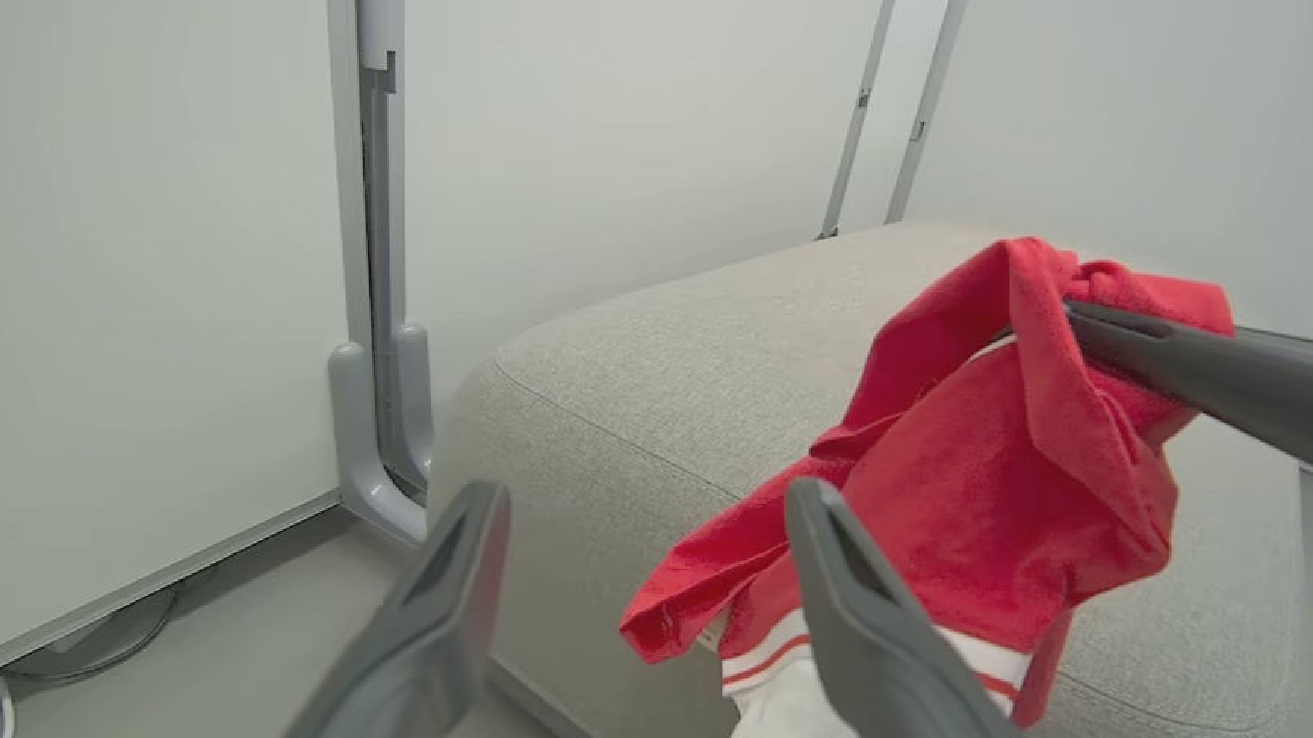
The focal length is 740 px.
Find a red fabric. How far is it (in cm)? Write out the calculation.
Pixel: (993, 462)
Opposite edges: (852, 398), (1072, 607)
Apparent size = sqrt((1072 - 852)^2 + (607 - 398)^2) = 303 px
Real size: about 8.5 cm
Depth = focal length * real size / apparent size = 740 * 8.5 / 303 = 20.8 cm
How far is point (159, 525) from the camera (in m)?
0.635
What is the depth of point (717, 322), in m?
0.570
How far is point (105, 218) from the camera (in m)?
0.510
